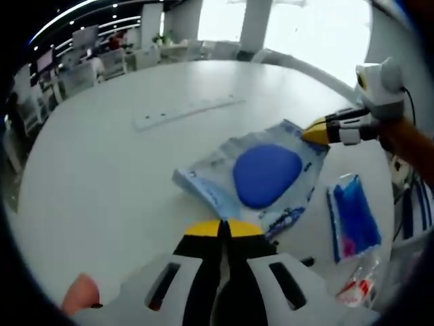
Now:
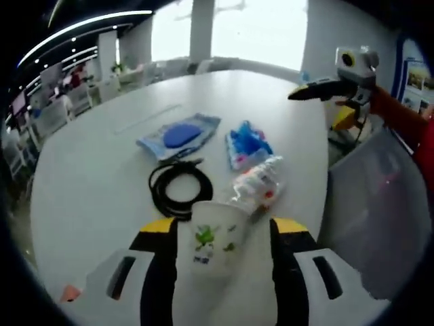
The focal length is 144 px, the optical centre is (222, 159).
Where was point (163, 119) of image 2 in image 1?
[224, 121]
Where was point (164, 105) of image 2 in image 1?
[221, 94]
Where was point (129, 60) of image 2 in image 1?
[173, 34]
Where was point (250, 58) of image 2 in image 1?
[305, 60]
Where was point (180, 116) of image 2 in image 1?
[251, 122]
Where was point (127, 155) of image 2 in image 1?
[153, 196]
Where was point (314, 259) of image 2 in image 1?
on the gripper
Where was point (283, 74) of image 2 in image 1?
[337, 86]
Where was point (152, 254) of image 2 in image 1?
on the gripper
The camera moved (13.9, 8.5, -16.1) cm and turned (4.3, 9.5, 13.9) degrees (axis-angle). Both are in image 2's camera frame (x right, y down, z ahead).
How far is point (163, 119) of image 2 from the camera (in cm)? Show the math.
In image 1: (224, 121)
Lens distortion: too large to triangulate
Estimated depth: about 43.9 cm
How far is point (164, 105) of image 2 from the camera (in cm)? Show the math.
In image 1: (221, 94)
Lens distortion: too large to triangulate
Estimated depth: about 53.9 cm
